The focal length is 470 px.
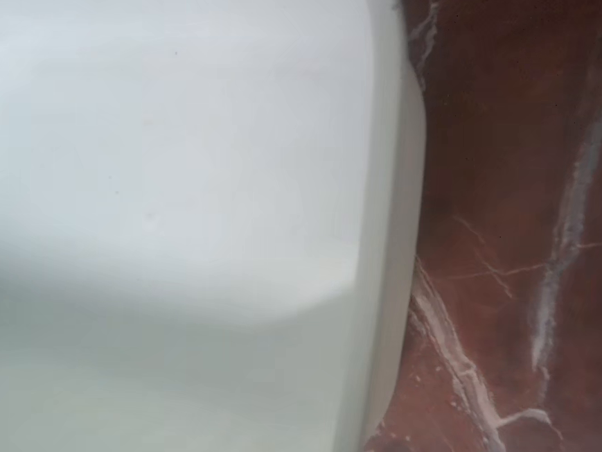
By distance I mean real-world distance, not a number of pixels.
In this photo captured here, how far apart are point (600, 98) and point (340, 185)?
8.6 centimetres

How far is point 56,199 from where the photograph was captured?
240 millimetres

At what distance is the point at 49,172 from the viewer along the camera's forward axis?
0.796 feet

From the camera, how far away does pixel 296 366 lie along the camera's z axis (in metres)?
0.174

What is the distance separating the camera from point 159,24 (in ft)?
0.666

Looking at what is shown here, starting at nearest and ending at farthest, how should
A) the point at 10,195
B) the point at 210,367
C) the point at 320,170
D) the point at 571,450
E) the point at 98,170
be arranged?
the point at 571,450, the point at 320,170, the point at 210,367, the point at 98,170, the point at 10,195

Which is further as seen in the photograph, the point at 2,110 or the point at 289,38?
the point at 2,110

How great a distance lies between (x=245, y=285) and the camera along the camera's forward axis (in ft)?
0.611

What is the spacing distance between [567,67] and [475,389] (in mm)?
97

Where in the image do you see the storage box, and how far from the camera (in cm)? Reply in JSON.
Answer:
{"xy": [66, 146], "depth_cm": 23.7}

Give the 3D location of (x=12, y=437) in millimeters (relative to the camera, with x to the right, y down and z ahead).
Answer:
(-97, 70, 181)

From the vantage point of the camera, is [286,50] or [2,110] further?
[2,110]

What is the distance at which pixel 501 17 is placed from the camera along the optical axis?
142mm

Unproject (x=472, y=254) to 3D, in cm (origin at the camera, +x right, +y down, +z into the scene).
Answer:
(5.6, 0.8, 14.3)

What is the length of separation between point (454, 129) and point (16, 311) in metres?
0.222

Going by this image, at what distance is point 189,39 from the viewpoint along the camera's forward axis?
20.0 cm

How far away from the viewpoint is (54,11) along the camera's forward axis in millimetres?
221
